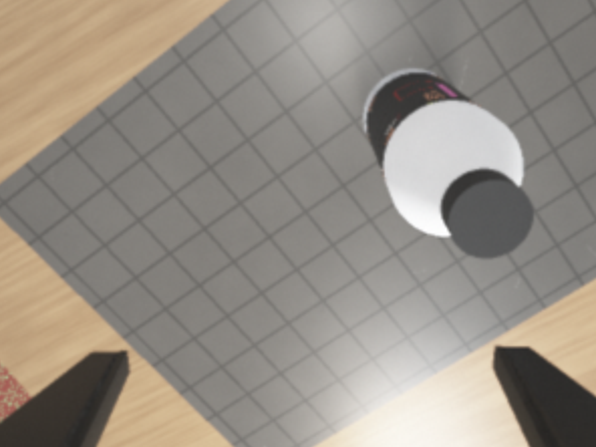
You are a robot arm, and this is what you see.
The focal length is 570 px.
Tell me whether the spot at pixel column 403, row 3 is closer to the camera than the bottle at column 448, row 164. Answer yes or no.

no

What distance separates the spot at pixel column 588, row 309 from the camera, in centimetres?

That's 40 cm.

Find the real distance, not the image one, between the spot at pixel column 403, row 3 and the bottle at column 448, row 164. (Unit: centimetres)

Best guess: 15 cm.

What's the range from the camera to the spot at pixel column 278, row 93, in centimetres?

Its depth is about 34 cm.

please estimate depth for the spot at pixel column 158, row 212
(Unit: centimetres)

I'd say 37 cm.

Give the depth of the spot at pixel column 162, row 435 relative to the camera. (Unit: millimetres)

It's about 450 mm away.

